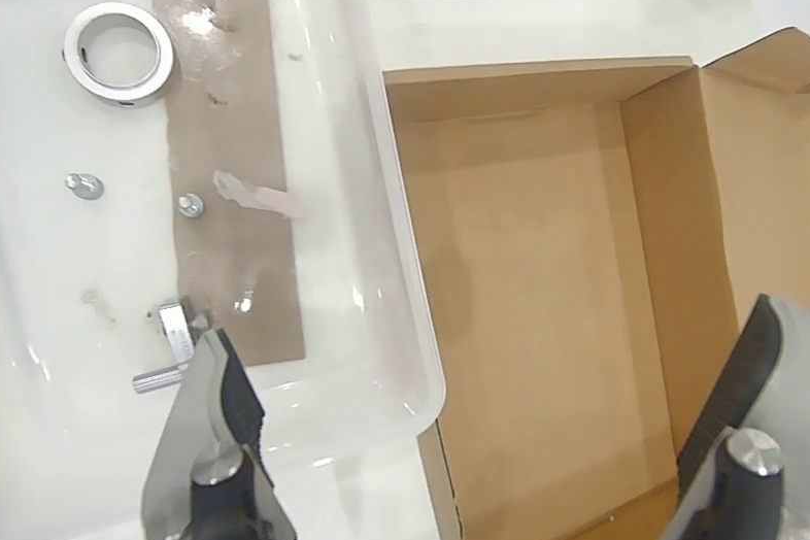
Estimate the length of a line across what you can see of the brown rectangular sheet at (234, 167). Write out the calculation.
Real size ≈ 6.0 cm
Endpoints: (170, 174), (283, 162)
Size in pixels = √((283 − 170)² + (174 − 162)²) = 114 px
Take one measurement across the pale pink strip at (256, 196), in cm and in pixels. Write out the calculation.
Real size ≈ 5.0 cm
Endpoints: (213, 183), (302, 211)
Size in pixels = √((302 − 213)² + (211 − 183)²) = 93 px
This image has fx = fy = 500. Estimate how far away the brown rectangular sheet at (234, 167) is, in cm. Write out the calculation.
Distance from the camera = focal length × real size ÷ size in pixels = 500 × 6.0 ÷ 114 = 26.3 cm
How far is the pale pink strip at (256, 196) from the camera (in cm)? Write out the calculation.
Distance from the camera = focal length × real size ÷ size in pixels = 500 × 5.0 ÷ 93 = 26.9 cm
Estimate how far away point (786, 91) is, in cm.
42.8
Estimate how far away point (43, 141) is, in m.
0.236
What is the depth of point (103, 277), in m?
0.249
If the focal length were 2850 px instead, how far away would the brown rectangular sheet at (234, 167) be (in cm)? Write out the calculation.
Distance from the camera = focal length × real size ÷ size in pixels = 2850 × 6.0 ÷ 114 = 150.0 cm
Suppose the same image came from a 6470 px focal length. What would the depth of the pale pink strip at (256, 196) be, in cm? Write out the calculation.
Distance from the camera = focal length × real size ÷ size in pixels = 6470 × 5.0 ÷ 93 = 347.8 cm
